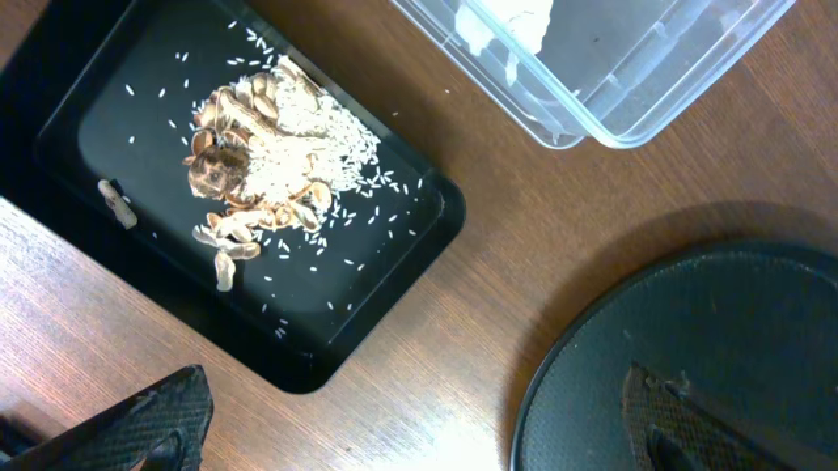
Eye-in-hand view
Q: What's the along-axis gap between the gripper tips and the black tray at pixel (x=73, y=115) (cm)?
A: 22.4
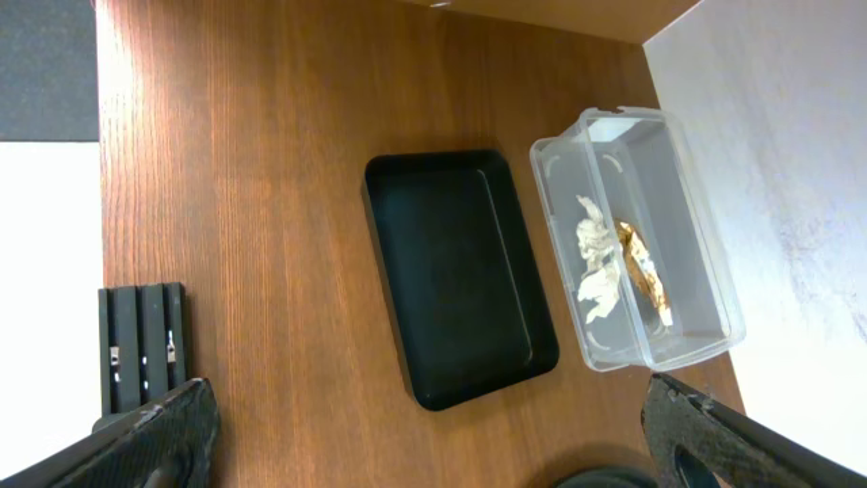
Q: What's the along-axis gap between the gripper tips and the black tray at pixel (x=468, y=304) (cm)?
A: 35.9
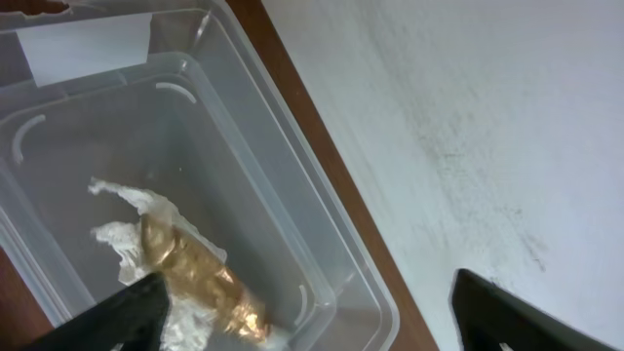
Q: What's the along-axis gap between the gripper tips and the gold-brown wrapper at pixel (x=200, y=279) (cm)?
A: 9.6
